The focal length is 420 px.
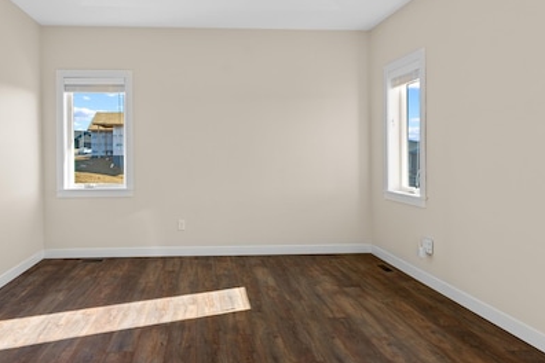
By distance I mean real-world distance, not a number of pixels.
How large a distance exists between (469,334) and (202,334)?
1.73 metres

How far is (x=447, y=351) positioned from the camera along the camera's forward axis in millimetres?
2723

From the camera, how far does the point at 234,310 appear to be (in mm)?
3237

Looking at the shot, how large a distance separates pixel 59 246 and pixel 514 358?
426 cm

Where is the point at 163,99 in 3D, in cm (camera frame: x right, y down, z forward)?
(-127, -94, 473)

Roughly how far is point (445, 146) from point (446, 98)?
1.31 feet

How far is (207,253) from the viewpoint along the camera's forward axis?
4909 mm

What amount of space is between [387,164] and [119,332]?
3283mm

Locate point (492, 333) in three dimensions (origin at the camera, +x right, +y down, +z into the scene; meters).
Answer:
(1.41, 0.99, 3.03)

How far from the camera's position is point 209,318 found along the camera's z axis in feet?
10.0

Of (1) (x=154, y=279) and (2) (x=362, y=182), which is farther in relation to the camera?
(2) (x=362, y=182)

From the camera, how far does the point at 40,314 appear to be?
3.01m

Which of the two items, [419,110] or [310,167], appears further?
[310,167]

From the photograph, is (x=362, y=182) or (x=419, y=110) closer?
(x=419, y=110)

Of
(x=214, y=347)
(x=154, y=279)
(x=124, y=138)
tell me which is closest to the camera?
(x=214, y=347)

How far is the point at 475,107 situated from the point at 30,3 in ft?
13.1

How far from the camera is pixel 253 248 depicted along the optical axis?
4998 mm

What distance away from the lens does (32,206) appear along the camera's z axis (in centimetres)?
423

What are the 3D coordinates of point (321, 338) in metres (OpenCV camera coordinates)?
(0.29, 1.00, 2.81)

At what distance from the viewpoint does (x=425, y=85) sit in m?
3.98

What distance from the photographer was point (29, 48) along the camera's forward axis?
13.6 ft

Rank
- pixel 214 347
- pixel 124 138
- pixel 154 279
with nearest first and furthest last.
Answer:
pixel 214 347 → pixel 154 279 → pixel 124 138

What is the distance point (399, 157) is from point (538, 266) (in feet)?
7.05
